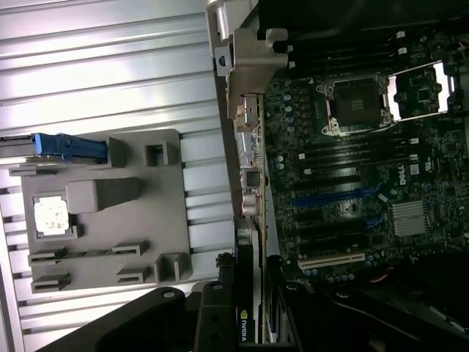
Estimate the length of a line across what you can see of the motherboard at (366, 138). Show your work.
True size ≈ 29.6 cm
Edge pixels: (363, 42), (372, 267)
Size in the image = sqrt((372 - 363)^2 + (267 - 42)^2) = 225 px
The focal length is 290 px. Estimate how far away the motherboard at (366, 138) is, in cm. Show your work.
Distance = focal length * true size / size in the image = 290 * 29.6 / 225 = 38.2 cm
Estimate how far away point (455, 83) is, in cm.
37.9
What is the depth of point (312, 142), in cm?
37.7
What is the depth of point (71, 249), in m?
0.392
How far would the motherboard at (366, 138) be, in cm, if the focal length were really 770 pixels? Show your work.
Distance = focal length * true size / size in the image = 770 * 29.6 / 225 = 101.3 cm
